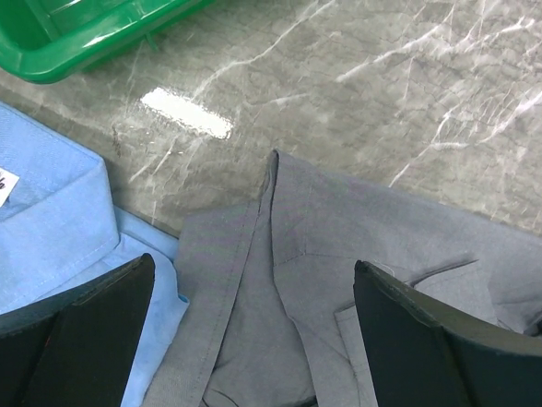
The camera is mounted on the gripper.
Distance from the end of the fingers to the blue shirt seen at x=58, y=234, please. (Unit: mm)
~116 millimeters

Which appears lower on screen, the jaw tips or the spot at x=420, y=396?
the spot at x=420, y=396

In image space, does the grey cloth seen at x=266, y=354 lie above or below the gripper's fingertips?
below

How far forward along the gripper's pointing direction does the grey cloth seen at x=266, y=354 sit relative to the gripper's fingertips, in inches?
~0.4 inches

